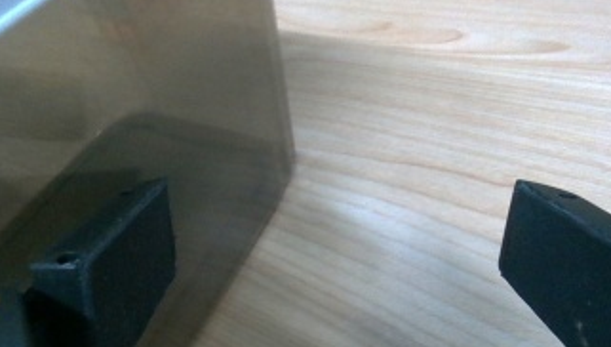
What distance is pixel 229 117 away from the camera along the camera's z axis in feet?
0.407

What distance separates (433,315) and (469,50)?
0.147 metres

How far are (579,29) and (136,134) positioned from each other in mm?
228

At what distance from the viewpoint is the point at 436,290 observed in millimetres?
143

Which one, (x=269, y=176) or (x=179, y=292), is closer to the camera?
(x=179, y=292)

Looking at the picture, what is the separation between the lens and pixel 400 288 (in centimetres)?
14.5

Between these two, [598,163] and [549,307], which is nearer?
[549,307]

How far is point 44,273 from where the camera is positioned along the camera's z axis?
0.060 meters

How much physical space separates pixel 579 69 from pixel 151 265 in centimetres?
20.9

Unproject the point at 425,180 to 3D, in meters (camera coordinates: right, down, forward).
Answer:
(0.050, 0.003, 0.173)

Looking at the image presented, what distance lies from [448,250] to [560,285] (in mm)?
72

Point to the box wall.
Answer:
(82, 77)

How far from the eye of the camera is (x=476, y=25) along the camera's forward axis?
9.20 inches

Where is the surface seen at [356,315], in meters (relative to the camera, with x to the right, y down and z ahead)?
(0.018, 0.049, 0.142)

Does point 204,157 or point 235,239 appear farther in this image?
point 235,239

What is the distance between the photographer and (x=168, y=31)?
9.0 cm

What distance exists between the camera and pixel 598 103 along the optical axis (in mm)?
182

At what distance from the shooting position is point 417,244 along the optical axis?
6.11 inches
